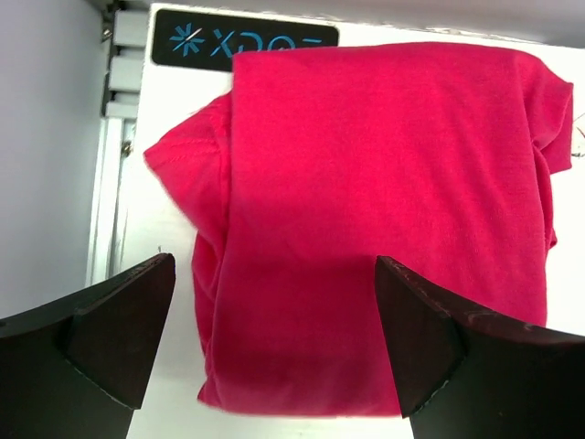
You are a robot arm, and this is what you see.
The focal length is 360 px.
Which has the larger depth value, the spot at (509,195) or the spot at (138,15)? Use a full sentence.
Comparing how far the spot at (509,195) and the spot at (138,15) are from the camera, the farther is the spot at (138,15).
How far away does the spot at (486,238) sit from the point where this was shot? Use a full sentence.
The range from the camera to the spot at (486,238) is 16.4cm.
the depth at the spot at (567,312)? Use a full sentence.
The spot at (567,312) sits 21.0cm from the camera.
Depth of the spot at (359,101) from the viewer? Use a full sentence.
The camera depth at the spot at (359,101) is 17.0cm.
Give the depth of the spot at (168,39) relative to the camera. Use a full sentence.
The camera depth at the spot at (168,39) is 21.0cm.
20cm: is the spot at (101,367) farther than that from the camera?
no
